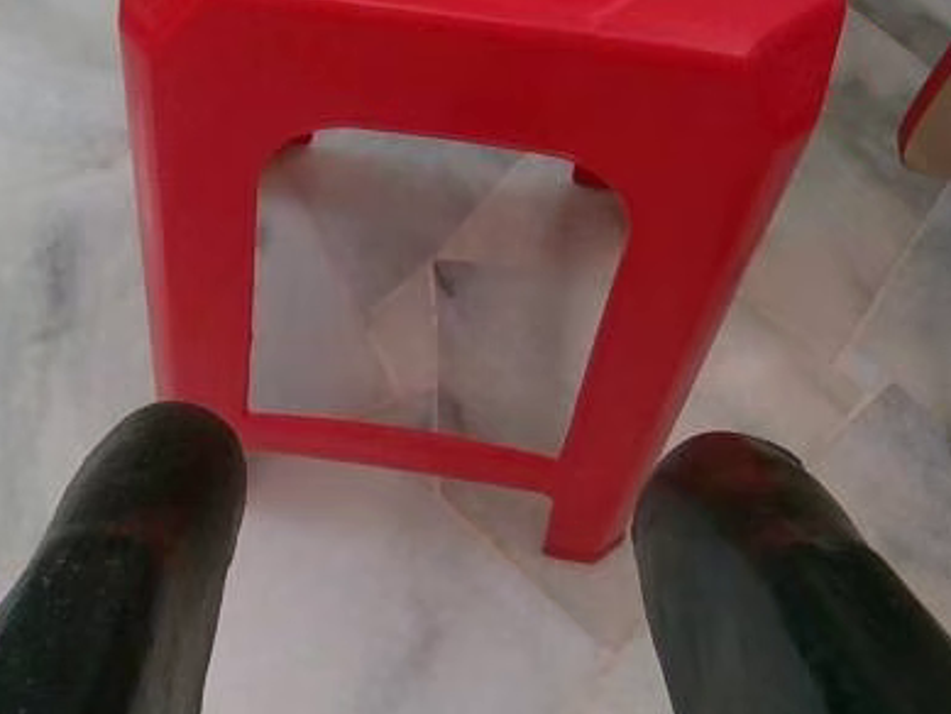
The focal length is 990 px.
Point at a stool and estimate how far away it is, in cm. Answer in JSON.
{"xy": [482, 30], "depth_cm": 34.2}
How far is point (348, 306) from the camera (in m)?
0.826
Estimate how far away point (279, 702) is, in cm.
68.6
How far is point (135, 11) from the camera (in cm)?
36.8
